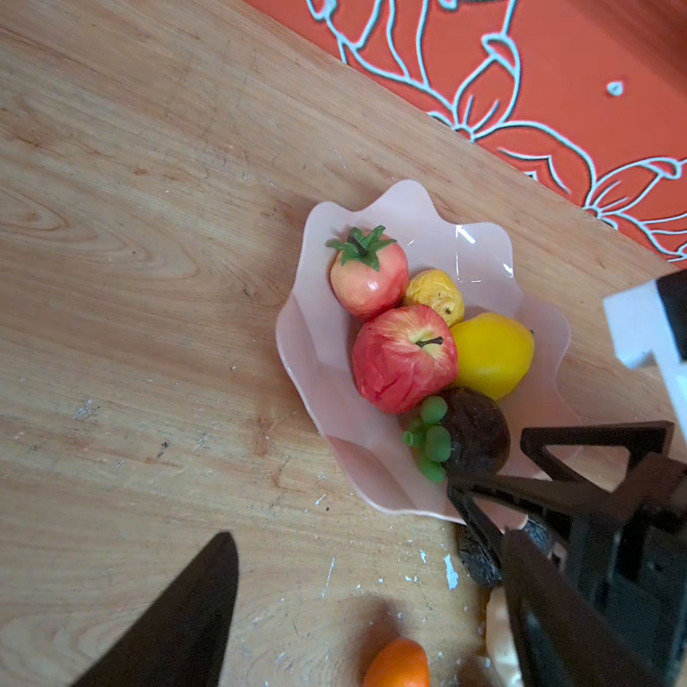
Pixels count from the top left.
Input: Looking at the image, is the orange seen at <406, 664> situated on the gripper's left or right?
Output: Right
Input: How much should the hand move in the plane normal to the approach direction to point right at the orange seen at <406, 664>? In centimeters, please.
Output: Right 2.3 centimeters, then down 16.3 centimeters
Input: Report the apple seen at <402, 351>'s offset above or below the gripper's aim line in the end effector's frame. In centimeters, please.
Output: Down 3.5 centimeters
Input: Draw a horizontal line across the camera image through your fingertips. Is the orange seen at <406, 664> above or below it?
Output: Below
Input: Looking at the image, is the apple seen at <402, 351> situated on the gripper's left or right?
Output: Right
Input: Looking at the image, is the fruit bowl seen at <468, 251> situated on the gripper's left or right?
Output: Right
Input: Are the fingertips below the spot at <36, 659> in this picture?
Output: No
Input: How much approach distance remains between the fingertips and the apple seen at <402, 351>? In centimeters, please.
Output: Approximately 15.6 centimeters
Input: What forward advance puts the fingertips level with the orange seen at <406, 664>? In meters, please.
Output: Approximately 0.050 meters
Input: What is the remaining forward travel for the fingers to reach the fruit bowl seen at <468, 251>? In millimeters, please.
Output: Approximately 284 millimeters
